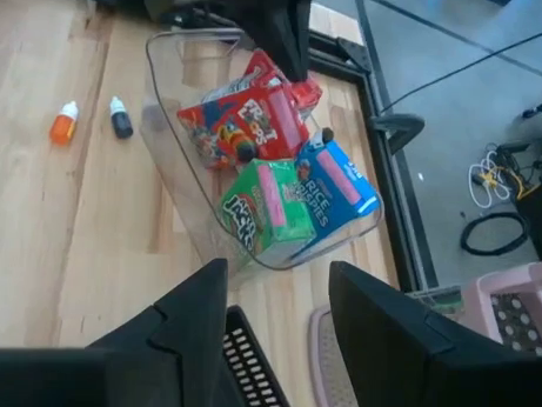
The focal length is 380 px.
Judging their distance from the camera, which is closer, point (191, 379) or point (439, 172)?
point (191, 379)

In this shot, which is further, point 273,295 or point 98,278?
point 273,295

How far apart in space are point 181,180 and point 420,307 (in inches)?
14.44

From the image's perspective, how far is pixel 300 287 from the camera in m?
0.427

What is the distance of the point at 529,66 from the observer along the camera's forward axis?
3.406 metres

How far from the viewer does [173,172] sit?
1.369 ft

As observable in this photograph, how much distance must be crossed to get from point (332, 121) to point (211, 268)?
1.682 ft

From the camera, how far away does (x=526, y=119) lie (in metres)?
2.877

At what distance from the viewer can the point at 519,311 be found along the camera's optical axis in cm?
30.8

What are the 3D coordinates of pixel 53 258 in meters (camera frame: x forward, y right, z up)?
(0.325, -0.192, -0.048)

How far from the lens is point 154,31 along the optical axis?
49.9 cm

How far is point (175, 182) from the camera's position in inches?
16.24

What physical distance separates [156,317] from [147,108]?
41.4 cm

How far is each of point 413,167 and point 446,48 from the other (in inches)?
53.76

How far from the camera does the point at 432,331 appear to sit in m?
0.066

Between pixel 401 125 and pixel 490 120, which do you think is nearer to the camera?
pixel 401 125

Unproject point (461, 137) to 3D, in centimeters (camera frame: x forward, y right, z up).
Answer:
(239.0, 116.1, 40.6)

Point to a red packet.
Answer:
(252, 117)
